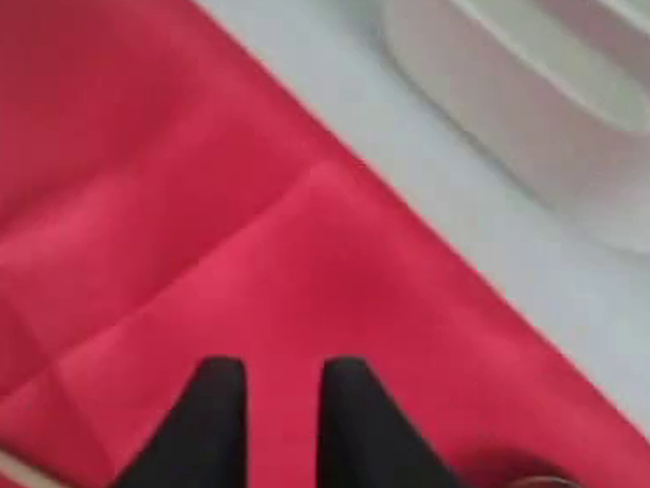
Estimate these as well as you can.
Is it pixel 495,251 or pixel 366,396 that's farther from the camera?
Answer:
Pixel 495,251
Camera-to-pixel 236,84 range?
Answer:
~0.331 metres
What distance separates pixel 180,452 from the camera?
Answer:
~0.090 metres
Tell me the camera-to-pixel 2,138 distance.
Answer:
~0.328 metres
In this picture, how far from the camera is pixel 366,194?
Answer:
~0.317 metres
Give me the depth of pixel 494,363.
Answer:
~0.300 metres
